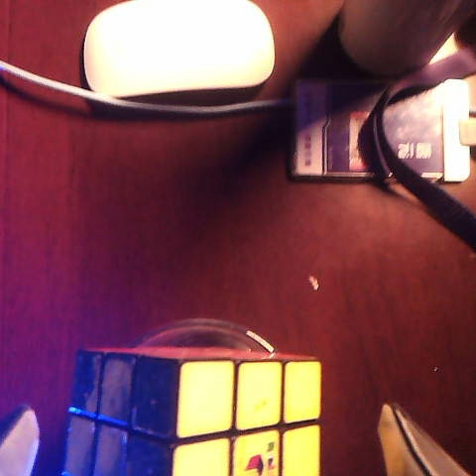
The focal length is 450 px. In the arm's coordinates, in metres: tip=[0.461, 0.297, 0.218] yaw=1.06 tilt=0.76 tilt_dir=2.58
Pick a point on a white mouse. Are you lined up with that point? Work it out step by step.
White mouse: pixel (148, 47)
Where the gripper would land if it went straight down: (213, 398)
Error right in the picture: about -0.050 m
Error up in the picture: about 0.181 m
Picture right, in the arm's axes = (cos(yaw), sin(yaw)) = (cos(1.06), sin(1.06)) = (0.489, 0.872)
Picture up, in the arm's axes = (-sin(yaw), cos(yaw)) = (-0.872, 0.489)
Move = error right * picture right + error up * picture up = -0.050 * (0.489, 0.872) + 0.181 * (-0.872, 0.489) = (-0.182, 0.045) m
Target = tip + move = (0.461, 0.297) + (-0.182, 0.045) = (0.279, 0.342) m
Length of the move = sqrt((-0.182)^2 + 0.045^2) = 0.187 m
Lined up (within 0.02 m)? 0.187 >= 0.02, so no
